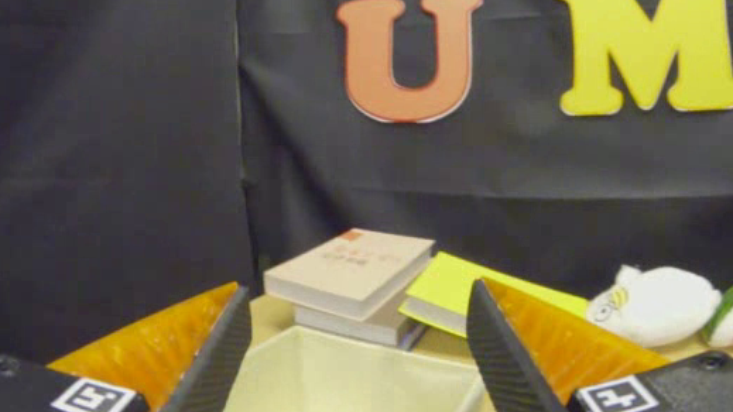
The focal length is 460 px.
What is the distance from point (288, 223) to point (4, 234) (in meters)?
0.69

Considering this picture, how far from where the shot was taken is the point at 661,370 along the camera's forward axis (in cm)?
8.0

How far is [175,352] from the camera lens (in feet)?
0.36

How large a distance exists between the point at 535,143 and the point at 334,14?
573 millimetres

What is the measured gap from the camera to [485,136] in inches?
34.15

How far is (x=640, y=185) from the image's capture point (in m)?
0.75

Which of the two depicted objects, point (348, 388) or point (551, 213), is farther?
point (551, 213)

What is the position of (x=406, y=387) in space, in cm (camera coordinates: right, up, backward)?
(3.4, -18.9, -37.4)

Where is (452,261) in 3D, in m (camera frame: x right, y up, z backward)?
(0.131, -0.103, -0.696)

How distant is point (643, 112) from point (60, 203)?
3.776 feet

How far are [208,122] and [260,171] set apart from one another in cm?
19.9

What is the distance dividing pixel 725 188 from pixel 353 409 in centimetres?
76.8

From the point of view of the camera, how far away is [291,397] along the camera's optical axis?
1.413 ft

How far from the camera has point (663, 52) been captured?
26.27 inches

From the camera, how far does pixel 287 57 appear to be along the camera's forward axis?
103.1 cm

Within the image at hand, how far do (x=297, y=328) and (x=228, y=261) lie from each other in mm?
797

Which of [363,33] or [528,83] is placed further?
[363,33]

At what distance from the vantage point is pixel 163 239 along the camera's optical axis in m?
0.99

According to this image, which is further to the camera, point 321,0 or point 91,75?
point 321,0

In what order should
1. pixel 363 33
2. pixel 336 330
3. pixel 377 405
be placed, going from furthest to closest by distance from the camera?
pixel 363 33
pixel 336 330
pixel 377 405

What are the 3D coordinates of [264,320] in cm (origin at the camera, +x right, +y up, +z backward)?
(-16.1, -22.3, -71.3)

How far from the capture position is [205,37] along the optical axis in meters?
0.99

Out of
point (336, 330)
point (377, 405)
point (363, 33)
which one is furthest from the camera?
point (363, 33)
